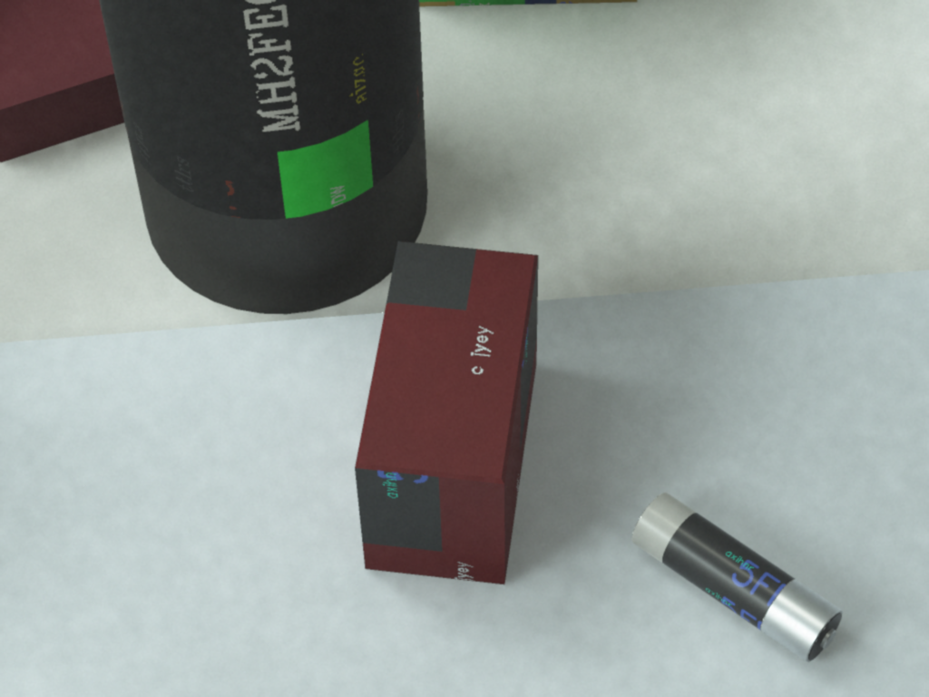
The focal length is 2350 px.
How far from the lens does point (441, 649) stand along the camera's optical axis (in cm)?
54.0

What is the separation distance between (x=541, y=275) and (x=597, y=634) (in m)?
0.11

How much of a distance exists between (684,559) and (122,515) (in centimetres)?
13.5

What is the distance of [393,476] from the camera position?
51.5cm

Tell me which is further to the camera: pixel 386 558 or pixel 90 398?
pixel 90 398

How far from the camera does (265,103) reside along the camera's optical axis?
21.30 inches

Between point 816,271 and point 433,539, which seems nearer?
point 433,539

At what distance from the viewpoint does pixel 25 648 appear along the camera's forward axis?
1.778 feet

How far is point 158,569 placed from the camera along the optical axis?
0.55 meters

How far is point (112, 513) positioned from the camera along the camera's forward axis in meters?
0.56

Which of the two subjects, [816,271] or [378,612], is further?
[816,271]

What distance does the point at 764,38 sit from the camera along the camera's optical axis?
661 mm

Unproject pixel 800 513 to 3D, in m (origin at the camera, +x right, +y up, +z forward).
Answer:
(0.080, -0.039, 0.559)

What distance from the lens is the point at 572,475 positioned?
0.57 metres

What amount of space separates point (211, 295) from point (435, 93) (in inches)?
3.59

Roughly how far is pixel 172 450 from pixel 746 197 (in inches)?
6.70

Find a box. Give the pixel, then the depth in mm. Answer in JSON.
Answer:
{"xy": [448, 413], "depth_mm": 521}

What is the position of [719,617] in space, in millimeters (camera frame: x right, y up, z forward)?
(59, -62, 544)
